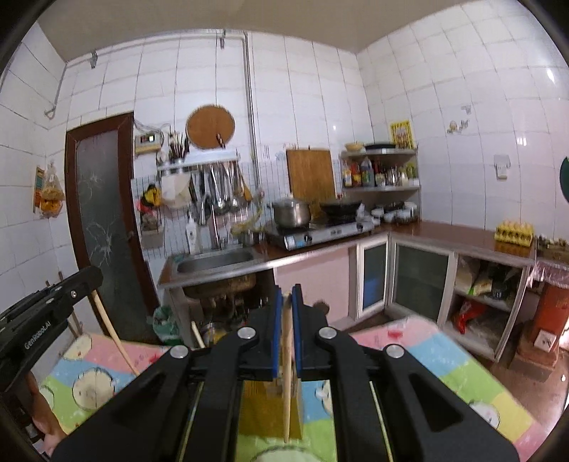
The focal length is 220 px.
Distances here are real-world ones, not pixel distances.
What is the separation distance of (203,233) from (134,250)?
0.555 m

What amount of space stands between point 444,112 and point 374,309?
173.8 centimetres

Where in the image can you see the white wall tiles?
(549, 75)

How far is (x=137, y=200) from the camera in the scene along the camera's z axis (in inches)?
50.49

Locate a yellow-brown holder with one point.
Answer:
(265,409)

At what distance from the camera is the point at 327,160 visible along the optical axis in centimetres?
183.5

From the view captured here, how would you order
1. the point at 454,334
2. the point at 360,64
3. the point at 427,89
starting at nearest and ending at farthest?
the point at 454,334
the point at 427,89
the point at 360,64

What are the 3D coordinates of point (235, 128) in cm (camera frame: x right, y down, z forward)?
(-37.4, -79.1, 149.9)

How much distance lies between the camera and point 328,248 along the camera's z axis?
4.143 ft

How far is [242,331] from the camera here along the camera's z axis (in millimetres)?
78

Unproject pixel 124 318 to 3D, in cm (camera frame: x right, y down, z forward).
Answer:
(-132.3, 70.2, 133.9)

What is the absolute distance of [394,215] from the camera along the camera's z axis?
1.749 meters

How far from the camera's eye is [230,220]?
5.062 ft

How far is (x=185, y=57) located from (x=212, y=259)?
1641 millimetres

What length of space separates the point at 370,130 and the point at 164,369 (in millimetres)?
2484

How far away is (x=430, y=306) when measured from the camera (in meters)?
1.199

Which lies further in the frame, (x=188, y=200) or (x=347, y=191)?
(x=347, y=191)

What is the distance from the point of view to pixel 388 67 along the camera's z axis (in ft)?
5.118

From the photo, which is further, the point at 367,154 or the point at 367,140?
the point at 367,140
